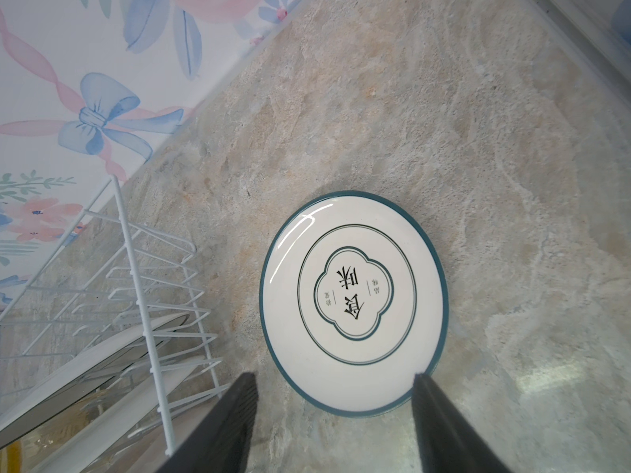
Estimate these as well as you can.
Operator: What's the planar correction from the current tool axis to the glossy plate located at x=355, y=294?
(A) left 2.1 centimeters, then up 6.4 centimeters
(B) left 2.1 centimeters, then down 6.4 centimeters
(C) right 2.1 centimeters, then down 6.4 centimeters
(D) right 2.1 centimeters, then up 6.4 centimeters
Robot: C
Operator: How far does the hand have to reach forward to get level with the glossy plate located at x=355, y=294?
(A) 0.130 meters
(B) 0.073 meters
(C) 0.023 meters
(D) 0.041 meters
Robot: A
